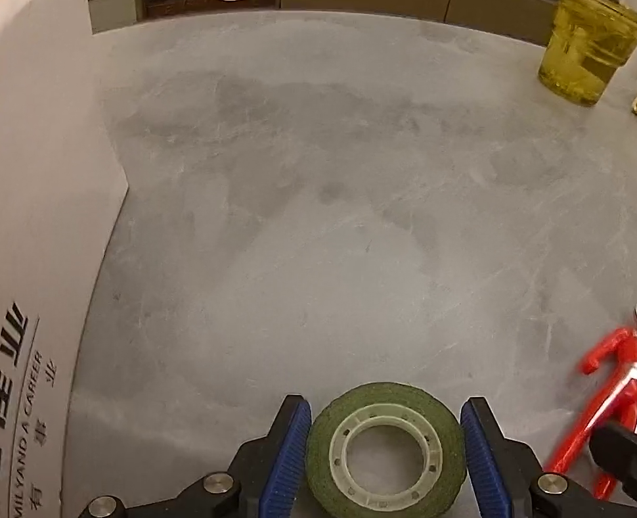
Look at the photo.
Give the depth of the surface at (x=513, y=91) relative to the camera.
The estimated depth of the surface at (x=513, y=91) from the camera is 294 millimetres.
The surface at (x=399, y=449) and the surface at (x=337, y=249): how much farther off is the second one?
Taking the surface at (x=399, y=449) as the reference, the surface at (x=337, y=249) is farther away by 52 millimetres.
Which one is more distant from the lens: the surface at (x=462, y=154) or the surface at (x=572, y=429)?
Given the surface at (x=462, y=154) and the surface at (x=572, y=429), the farther one from the lens is the surface at (x=462, y=154).
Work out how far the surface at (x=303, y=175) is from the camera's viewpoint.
The surface at (x=303, y=175) lies at roughly 201 millimetres from the camera.
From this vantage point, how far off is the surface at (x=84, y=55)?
The surface at (x=84, y=55) has a depth from the camera of 117 millimetres.
